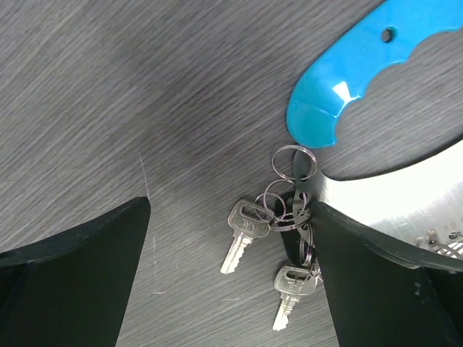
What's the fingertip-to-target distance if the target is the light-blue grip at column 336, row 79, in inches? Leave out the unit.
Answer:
3.2
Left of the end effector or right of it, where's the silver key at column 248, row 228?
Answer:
right
